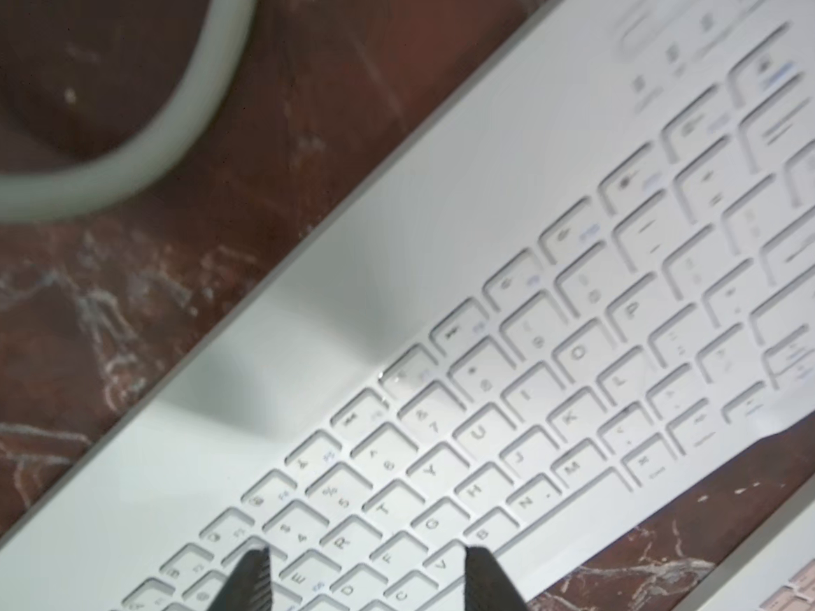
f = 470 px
1. Say whether the keyboard at (x=592, y=290) is less than 50 mm from the pincer tips. Reply YES or NO.
NO.
